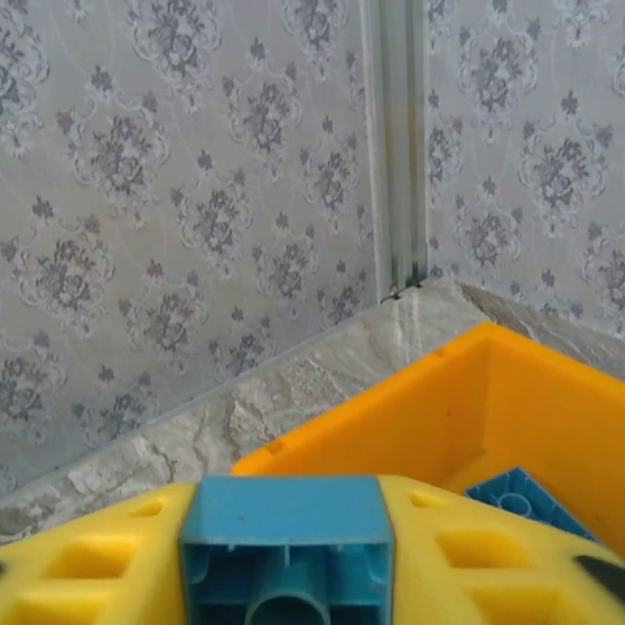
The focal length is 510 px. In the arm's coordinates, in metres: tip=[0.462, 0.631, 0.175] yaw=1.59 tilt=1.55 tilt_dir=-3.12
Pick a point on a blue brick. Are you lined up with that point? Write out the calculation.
Blue brick: pixel (285, 537)
Going straight down, the gripper lands at: (286, 505)
Offset right in the image ≈ 0.002 m
Offset up in the image ≈ -0.016 m
Image right, in the arm's axes = (cos(yaw), sin(yaw)) = (cos(1.59), sin(1.59)) = (-0.019, 1.000)
Image up, in the arm's axes = (-sin(yaw), cos(yaw)) = (-1.000, -0.019)
Move = offset right × image right + offset up × image up = 0.002 × (-0.019, 1.000) + (-0.016) × (-1.000, -0.019) = (0.016, 0.002) m
Target = tip + move = (0.462, 0.631) + (0.016, 0.002) = (0.478, 0.633) m
Distance to move = √(0.016² + 0.002²) = 0.016 m
Lined up (within 0.02 m)? 0.016 < 0.02, so yes
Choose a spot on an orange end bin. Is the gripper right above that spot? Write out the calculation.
Orange end bin: pixel (567, 416)
Going straight down, the gripper lands at: (286, 505)
Offset right in the image ≈ 0.110 m
Offset up in the image ≈ 0.105 m
Image right, in the arm's axes = (cos(yaw), sin(yaw)) = (cos(1.59), sin(1.59)) = (-0.019, 1.000)
Image up, in the arm's axes = (-sin(yaw), cos(yaw)) = (-1.000, -0.019)
Move = offset right × image right + offset up × image up = 0.110 × (-0.019, 1.000) + 0.105 × (-1.000, -0.019) = (-0.107, 0.108) m
Target = tip + move = (0.462, 0.631) + (-0.107, 0.108) = (0.355, 0.739) m
Distance to move = √((-0.107)² + 0.108²) = 0.152 m
Lined up (within 0.02 m)? 0.152 ≥ 0.02, so no
